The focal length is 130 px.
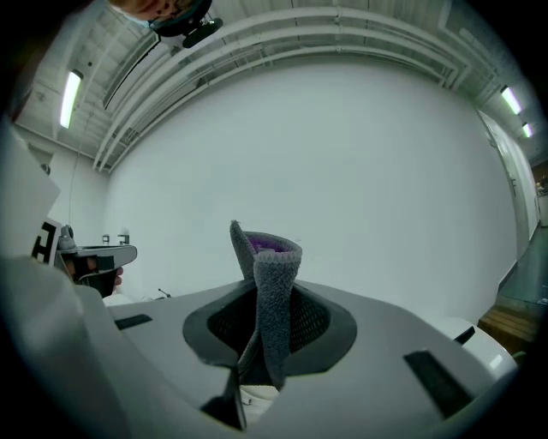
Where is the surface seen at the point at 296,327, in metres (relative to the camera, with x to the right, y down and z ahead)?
(0.019, 0.089, 0.085)

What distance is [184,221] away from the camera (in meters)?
0.716

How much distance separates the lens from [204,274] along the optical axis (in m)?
0.618

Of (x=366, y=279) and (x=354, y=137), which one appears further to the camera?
(x=354, y=137)

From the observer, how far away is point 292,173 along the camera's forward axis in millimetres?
595

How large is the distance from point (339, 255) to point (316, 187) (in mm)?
309

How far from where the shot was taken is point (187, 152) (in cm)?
84.2

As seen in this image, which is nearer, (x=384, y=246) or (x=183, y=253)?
(x=384, y=246)

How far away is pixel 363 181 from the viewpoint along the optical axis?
506mm

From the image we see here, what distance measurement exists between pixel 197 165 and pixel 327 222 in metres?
0.880

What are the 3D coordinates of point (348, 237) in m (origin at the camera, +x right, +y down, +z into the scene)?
(0.313, 0.082, 0.485)

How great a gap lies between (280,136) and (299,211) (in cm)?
44.1

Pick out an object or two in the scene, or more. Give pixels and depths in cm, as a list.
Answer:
- grey cloth (272, 256): 7.9 cm

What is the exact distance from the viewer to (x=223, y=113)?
824 millimetres

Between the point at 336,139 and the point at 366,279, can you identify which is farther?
the point at 336,139

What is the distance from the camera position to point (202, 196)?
0.709 meters

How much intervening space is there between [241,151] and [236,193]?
0.872 ft

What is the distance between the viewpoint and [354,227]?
48.6cm
